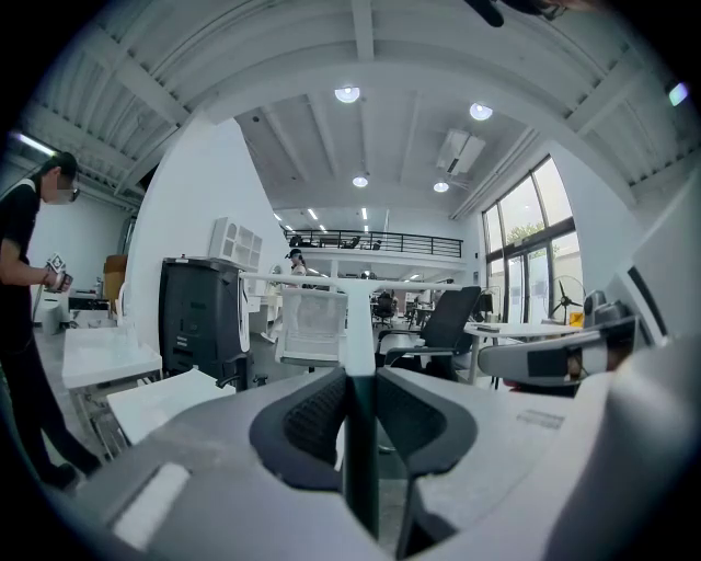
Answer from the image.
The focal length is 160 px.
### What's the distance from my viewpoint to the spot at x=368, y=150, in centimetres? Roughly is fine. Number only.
412

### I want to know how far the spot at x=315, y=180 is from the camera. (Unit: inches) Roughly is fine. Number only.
217

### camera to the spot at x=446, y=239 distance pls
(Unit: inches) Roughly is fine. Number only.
211

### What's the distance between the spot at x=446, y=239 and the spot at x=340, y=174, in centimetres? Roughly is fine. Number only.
443

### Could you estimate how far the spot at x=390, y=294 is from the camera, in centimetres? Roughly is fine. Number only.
502

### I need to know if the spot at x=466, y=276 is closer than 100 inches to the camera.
no

